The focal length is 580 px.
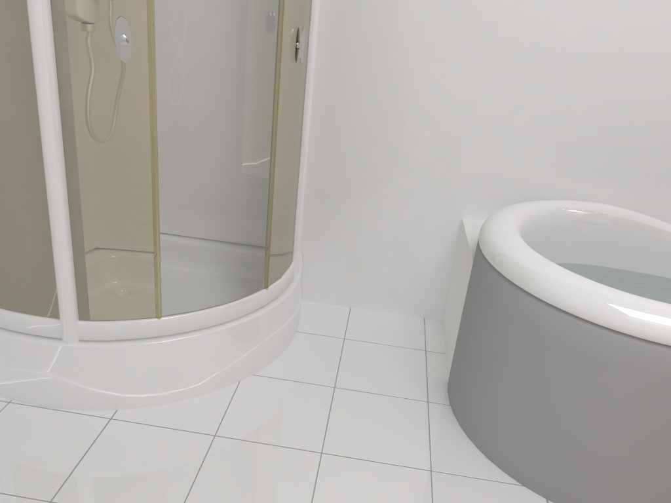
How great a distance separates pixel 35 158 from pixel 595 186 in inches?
77.6

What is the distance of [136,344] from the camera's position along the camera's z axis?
1.79 meters

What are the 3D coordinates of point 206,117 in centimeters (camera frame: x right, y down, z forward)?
(-52, -54, 235)

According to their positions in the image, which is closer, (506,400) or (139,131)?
(139,131)

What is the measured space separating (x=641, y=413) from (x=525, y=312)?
37 centimetres

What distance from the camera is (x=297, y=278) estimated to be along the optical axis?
2.30 m

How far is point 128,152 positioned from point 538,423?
4.46 feet

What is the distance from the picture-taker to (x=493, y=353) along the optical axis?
5.70ft

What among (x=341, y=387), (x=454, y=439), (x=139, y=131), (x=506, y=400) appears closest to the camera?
(x=139, y=131)

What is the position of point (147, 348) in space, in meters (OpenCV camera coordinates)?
(-0.58, 0.30, 1.80)

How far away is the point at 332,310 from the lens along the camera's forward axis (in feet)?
8.46

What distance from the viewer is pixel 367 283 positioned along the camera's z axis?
2566 millimetres

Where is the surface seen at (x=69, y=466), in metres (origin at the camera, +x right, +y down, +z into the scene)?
(-0.74, 0.60, 1.62)

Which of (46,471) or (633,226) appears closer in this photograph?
(46,471)

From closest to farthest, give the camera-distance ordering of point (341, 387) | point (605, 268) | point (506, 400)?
point (506, 400) < point (341, 387) < point (605, 268)

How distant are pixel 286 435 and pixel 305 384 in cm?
27

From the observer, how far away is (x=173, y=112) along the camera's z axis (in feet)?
7.75

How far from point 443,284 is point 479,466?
0.91 meters

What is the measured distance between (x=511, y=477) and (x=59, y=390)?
55.4 inches

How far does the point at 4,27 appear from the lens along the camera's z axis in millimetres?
1422

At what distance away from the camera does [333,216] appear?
246 centimetres

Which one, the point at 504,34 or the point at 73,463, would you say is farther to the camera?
the point at 504,34

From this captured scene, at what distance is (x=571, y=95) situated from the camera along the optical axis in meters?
2.17
